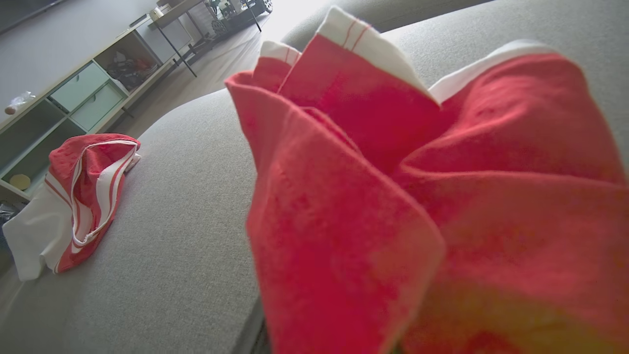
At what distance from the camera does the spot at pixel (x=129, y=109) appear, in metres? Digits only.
2.28
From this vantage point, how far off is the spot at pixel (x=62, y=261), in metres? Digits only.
0.27
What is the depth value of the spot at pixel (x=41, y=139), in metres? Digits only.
1.56
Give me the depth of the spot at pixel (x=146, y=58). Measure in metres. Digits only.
2.15
